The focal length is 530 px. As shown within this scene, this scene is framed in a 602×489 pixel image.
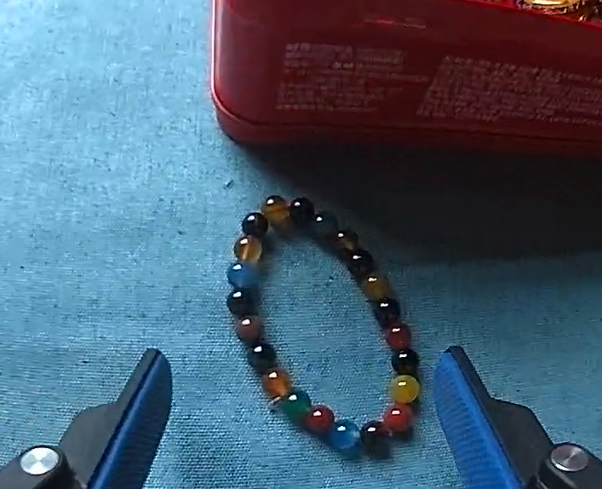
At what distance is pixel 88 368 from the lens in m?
0.13

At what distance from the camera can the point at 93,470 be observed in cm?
7.1

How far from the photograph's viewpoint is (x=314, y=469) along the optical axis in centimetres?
13.3

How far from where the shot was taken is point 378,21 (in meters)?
0.12

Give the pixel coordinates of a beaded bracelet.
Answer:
(325, 323)

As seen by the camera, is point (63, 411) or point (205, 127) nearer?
point (63, 411)

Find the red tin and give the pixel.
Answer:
[474, 93]

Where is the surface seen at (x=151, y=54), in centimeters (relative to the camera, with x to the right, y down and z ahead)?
(-5.5, -6.9, 17.7)

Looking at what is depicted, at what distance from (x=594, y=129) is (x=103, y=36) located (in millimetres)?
189

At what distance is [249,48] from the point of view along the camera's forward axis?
5.06 inches

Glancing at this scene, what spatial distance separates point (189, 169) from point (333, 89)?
0.05 meters

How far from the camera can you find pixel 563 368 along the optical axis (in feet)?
0.51

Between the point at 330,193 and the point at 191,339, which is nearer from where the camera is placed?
the point at 191,339

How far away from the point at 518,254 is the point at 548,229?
0.02 metres

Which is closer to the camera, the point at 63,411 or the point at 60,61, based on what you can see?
the point at 63,411

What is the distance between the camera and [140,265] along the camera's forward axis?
0.15 metres

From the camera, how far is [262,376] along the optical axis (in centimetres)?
13.8

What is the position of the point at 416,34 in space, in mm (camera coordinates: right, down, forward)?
(30, -54, 125)

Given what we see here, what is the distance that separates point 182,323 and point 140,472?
2.37 inches
